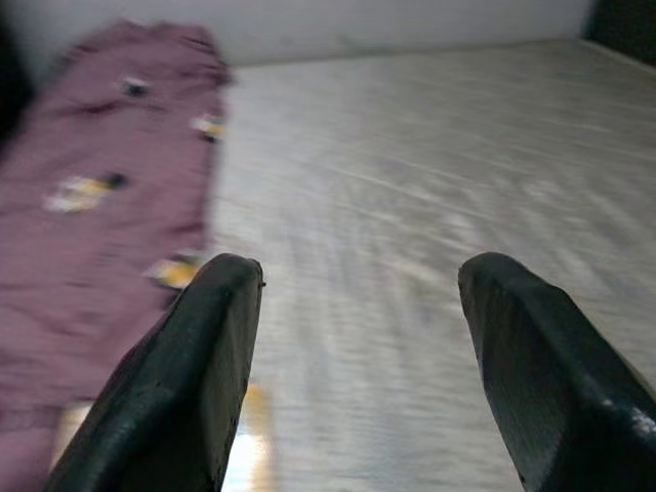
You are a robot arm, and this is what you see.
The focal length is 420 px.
Tell me the distance from the camera to the spot at pixel (331, 367). Reply in plain English.

It's roughly 48.6 cm from the lens.

How much further away from here is the spot at pixel (123, 82) than the spot at pixel (405, 436)? Reply in plain English.

Looks like 60.4 cm.

Checking: how far is the spot at pixel (346, 196) from my camera right now? Reply in plain English.

74.8 cm or so.

Does the spot at pixel (189, 329) sit beyond the 4.6 cm mark from the camera?

yes

Nearer to camera: the spot at pixel (196, 222), or the spot at pixel (203, 86)? Reply in plain English.

Should be the spot at pixel (196, 222).

